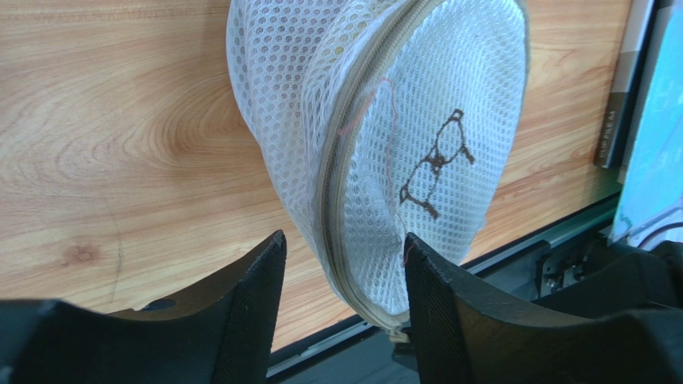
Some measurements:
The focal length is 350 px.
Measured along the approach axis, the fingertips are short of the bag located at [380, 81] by 0.03 meters.
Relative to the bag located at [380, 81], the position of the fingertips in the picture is lower.
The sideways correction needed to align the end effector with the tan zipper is 0.01 meters to the right.
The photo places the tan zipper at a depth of 0.12 meters.
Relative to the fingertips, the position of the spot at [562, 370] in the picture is lower.
